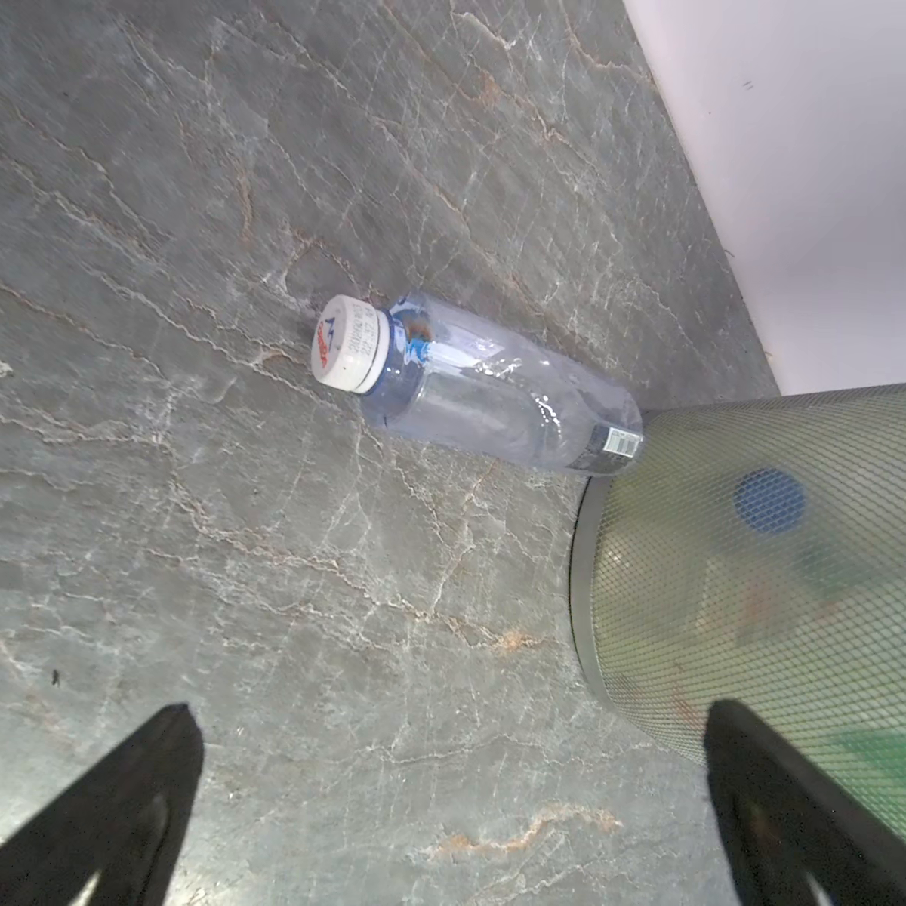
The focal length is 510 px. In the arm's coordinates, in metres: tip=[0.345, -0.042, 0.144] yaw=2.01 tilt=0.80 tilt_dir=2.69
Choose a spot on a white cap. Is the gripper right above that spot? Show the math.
White cap: at (352, 345)
Where the gripper would land: (221, 588)
Error right in the image ~ 0.032 m
Error up in the image ~ 0.085 m
Image right, in the arm's axes = (cos(yaw), sin(yaw)) = (cos(2.01), sin(2.01)) = (-0.425, 0.905)
Image up, in the arm's axes = (-sin(yaw), cos(yaw)) = (-0.905, -0.425)
Move = error right * image right + error up * image up = 0.032 * (-0.425, 0.905) + 0.085 * (-0.905, -0.425) = (-0.091, -0.007) m
Goal = tip + move = (0.345, -0.042) + (-0.091, -0.007) = (0.254, -0.049) m
Distance to move = sqrt((-0.091)**2 + (-0.007)**2) = 0.091 m
Lined up (within 0.02 m)? 0.091 >= 0.02, so no
